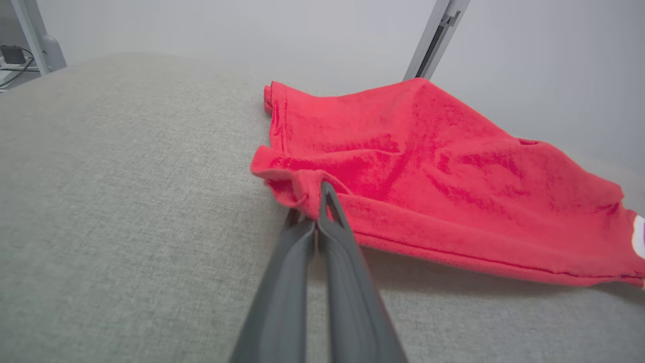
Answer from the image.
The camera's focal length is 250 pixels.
From the viewpoint of this photo, the garment at <453, 201> is 20.6 centimeters away.
From the lens, pixel <532, 209> is about 21.4 centimeters away.
The depth of pixel <549, 64> is 61.8 centimeters.
Pixel <278, 88> lies at roughly 27.2 centimeters from the camera.
The depth of pixel <496, 134> minus the depth of pixel <244, 182> comes out to 6.2 centimeters.
